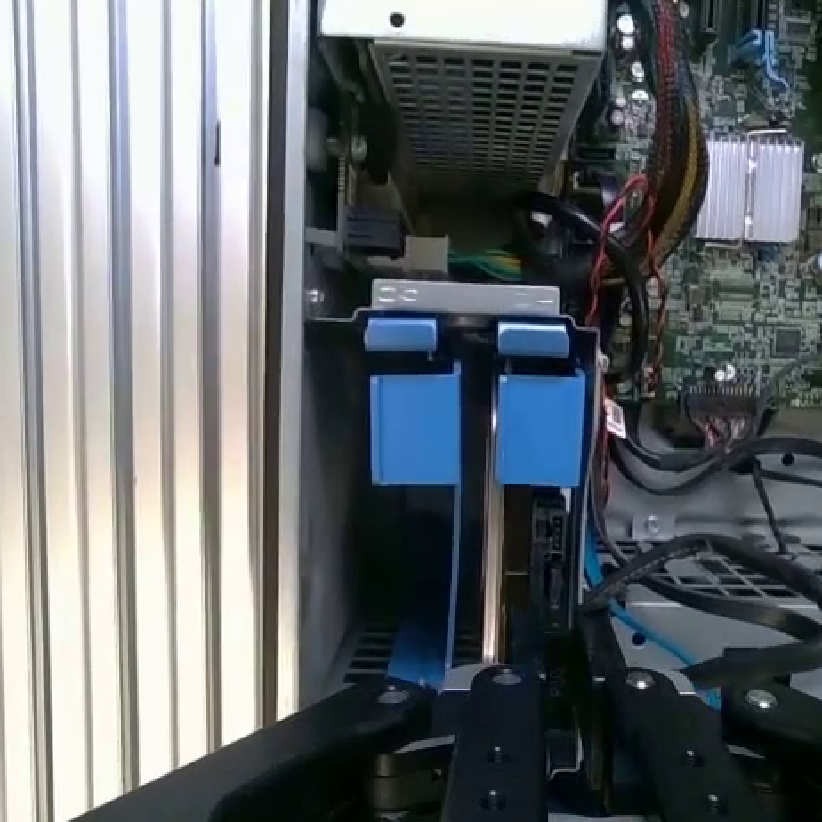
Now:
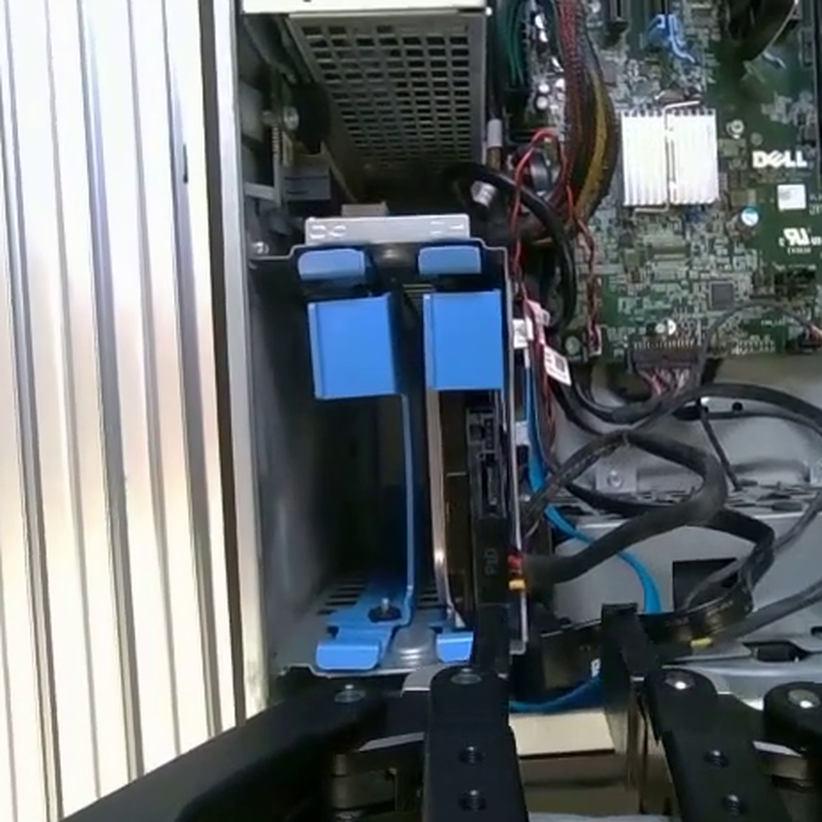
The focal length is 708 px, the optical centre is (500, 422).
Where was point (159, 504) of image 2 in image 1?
[169, 513]
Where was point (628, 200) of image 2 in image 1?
[700, 232]
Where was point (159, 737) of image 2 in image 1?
[156, 752]
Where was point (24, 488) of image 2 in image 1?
[25, 486]
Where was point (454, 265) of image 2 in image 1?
[540, 349]
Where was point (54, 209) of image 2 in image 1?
[71, 186]
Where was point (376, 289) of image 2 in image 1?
[444, 357]
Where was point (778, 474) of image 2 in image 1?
[821, 530]
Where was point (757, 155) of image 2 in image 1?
out of view
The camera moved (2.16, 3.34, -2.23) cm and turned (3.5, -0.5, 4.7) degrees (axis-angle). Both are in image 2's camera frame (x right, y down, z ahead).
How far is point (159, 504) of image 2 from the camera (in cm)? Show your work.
Match in image 1: (169, 513)
Lens distortion: small
Corrected for the turn = (169, 513) rotated by (-3.5, 0.5, -4.7) degrees = (183, 584)
Parallax in y = 584 - 504 = 80 px
Pixels from centre = 584 - 422 = 162 px
Depth = (focal length * move down - pixels from centre * move ahead) / parallax = (708 * 3.34 - 162 * (-2.23)) / 80 = (2364.72 - (-361.26)) / 80 = 2725.98 / 80 = 34.1 cm
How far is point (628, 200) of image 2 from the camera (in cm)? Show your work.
Match in image 1: (700, 232)
Lens distortion: small
Corrected for the turn = (700, 232) rotated by (-3.5, 0.5, -4.7) degrees = (689, 262)
Parallax in y = 262 - 200 = 62 px
Pixels from centre = 262 - 422 = -160 px
Depth = (focal length * move down - pixels from centre * move ahead) / parallax = (708 * 3.34 - (-160) * (-2.23)) / 62 = (2364.72 - 356.8) / 62 = 2007.92 / 62 = 32.4 cm
